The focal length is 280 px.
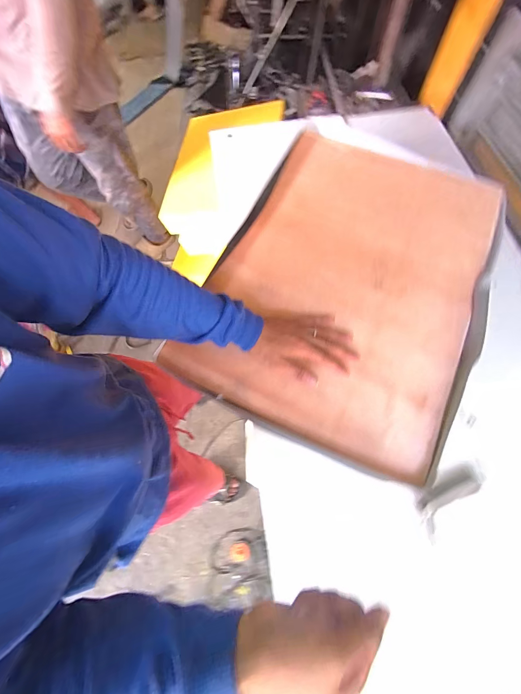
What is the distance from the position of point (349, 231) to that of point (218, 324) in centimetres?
34.1

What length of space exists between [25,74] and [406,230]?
3.506 feet

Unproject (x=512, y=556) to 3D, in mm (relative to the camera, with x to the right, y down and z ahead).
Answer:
(493, 412, 555)

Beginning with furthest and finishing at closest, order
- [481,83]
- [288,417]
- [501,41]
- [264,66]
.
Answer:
[264,66] > [481,83] > [501,41] > [288,417]

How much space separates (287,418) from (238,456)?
98.4 cm

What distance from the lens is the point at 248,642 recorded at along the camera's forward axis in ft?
0.798

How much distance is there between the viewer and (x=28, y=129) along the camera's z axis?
3.094ft

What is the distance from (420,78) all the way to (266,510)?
78.98 inches

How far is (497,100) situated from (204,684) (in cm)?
121.0

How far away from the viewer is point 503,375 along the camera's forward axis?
0.624 metres

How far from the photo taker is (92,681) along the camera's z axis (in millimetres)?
242

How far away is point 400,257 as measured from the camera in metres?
0.527

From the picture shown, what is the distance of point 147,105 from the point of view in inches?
85.10

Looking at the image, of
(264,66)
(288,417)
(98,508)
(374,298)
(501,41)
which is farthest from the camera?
(264,66)

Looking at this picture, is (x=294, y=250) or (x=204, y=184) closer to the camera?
(x=294, y=250)

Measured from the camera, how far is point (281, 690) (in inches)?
8.80

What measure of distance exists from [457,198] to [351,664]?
0.717 meters

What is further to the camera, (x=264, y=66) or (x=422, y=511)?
(x=264, y=66)

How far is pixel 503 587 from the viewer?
531 mm

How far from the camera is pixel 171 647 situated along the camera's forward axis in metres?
0.257

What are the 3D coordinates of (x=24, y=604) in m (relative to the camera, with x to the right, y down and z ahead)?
(-0.171, 0.187, 0.205)

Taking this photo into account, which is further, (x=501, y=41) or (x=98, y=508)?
(x=501, y=41)

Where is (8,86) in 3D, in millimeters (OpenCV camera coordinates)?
(-752, -778, 846)
